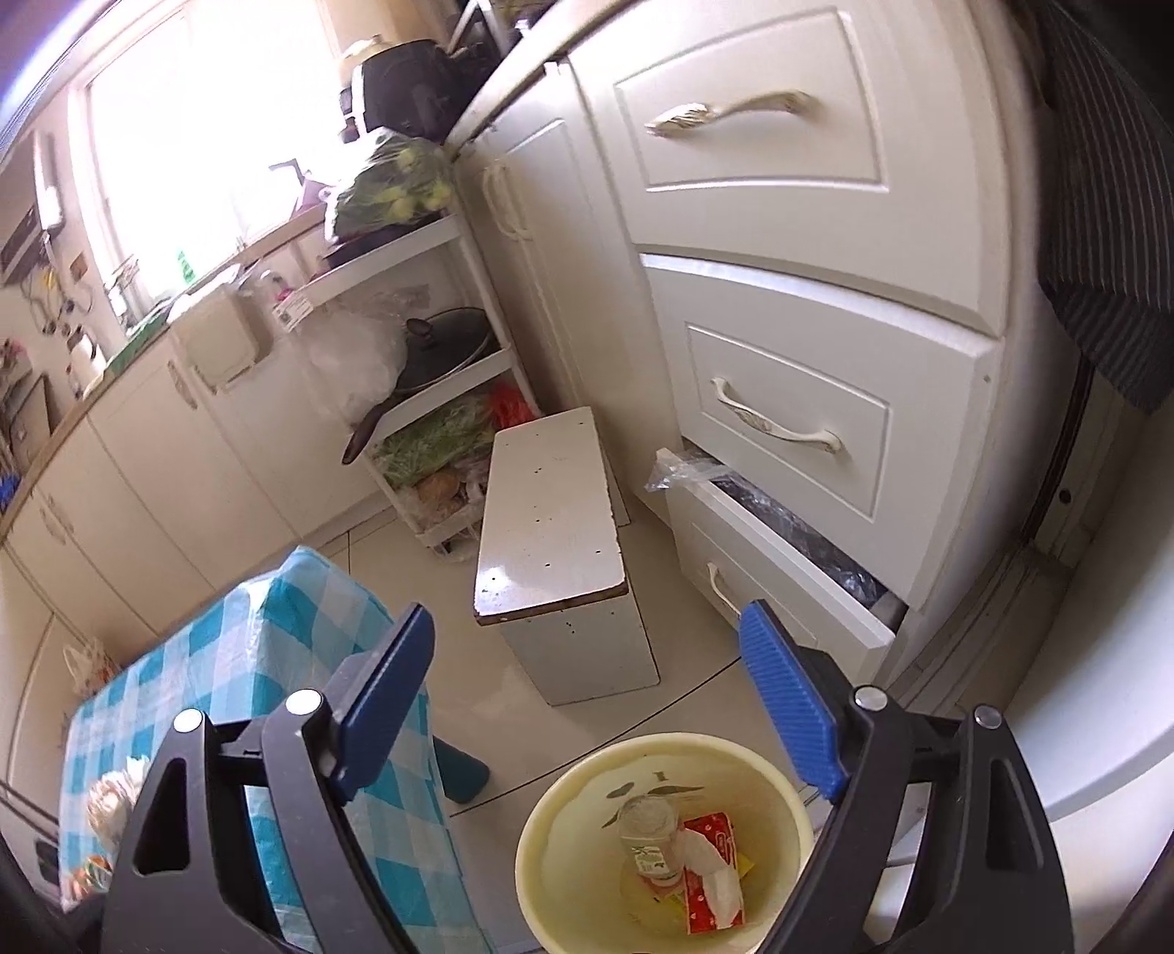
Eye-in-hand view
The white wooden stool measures 16.5 cm across.
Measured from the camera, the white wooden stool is 47.1 cm away.
